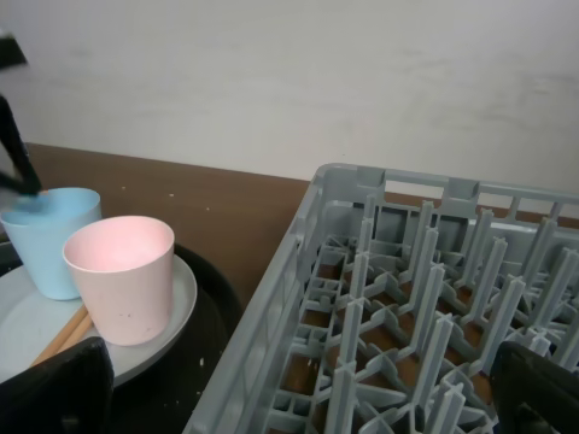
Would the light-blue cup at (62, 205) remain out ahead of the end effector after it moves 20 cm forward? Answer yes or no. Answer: Yes
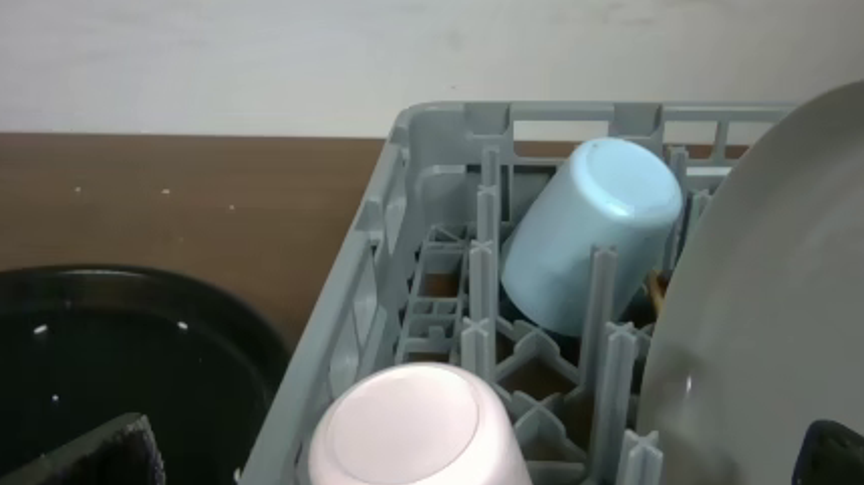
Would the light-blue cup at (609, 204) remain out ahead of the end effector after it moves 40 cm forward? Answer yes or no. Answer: No
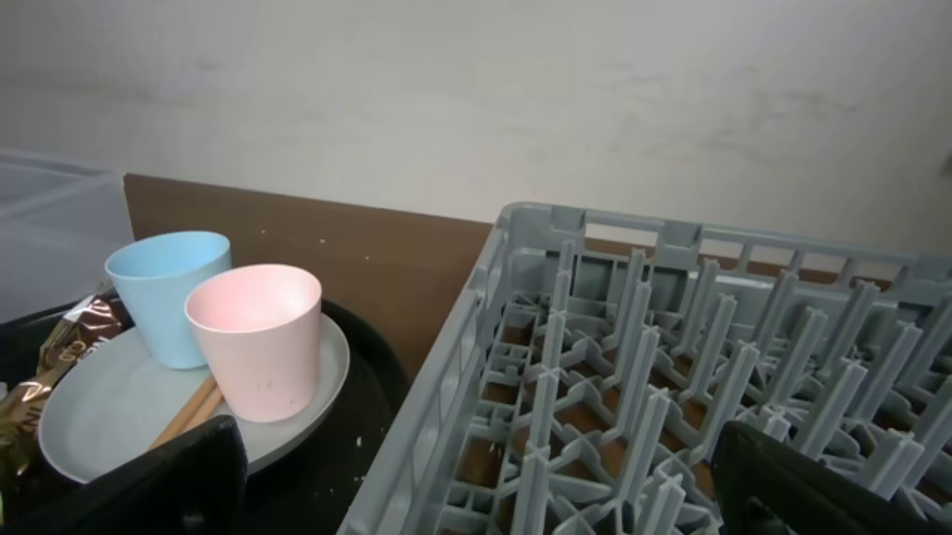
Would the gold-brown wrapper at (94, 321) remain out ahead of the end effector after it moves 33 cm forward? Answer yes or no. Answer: No
